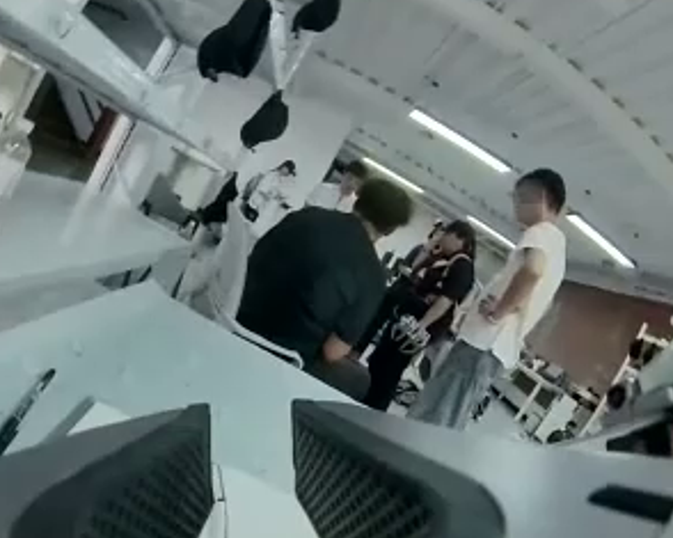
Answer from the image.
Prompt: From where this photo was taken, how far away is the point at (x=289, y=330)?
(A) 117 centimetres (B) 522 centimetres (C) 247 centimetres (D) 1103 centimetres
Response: A

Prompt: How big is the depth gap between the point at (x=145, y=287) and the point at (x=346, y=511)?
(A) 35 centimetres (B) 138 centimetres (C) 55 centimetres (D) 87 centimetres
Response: C

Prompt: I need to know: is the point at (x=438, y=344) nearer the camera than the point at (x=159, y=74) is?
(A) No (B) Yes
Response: A

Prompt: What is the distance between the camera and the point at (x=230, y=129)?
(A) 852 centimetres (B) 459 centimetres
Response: B

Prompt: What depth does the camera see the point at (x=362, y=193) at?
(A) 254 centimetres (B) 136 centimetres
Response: B

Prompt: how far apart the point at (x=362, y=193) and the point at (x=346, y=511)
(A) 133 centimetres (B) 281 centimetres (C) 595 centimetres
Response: A

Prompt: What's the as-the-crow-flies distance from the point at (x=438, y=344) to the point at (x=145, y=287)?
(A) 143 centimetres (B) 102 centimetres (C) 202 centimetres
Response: C

